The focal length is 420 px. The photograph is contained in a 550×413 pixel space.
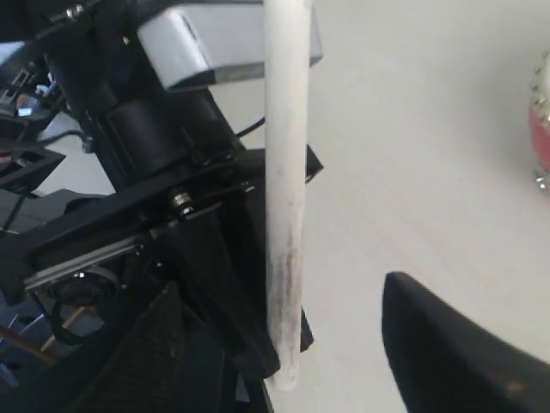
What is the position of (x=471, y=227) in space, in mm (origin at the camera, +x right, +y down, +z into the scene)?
(159, 30, 344)

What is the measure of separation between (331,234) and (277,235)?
30.9 centimetres

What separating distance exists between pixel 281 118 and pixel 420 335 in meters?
0.06

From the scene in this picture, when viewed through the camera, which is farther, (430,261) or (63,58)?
(430,261)

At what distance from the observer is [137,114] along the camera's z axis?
16.8cm

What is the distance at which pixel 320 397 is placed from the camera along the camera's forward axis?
1.145 feet

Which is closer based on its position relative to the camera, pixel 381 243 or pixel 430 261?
pixel 430 261

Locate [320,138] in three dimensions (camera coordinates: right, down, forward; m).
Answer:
(0.057, -0.064, 0.522)

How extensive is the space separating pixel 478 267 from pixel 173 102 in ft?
0.87

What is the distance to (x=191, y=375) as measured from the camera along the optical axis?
0.44m

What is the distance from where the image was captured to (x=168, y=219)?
168mm

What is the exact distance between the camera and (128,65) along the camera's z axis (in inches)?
6.71

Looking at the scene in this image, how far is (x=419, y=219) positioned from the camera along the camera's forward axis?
377 mm

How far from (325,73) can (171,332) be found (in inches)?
20.65

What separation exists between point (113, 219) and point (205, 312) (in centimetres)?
5.0

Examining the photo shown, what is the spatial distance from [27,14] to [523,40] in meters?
0.41

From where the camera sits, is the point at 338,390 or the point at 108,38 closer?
the point at 108,38

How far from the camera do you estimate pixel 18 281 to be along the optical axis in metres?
0.15

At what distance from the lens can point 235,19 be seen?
5.34 inches

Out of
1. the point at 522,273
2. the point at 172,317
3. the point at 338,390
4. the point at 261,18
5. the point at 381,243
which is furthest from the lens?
the point at 381,243

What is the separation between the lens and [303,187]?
0.412ft

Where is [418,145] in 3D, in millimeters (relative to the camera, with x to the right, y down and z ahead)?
(143, -44, 420)

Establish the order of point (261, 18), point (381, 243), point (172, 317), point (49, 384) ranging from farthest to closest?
point (381, 243) > point (261, 18) > point (172, 317) > point (49, 384)
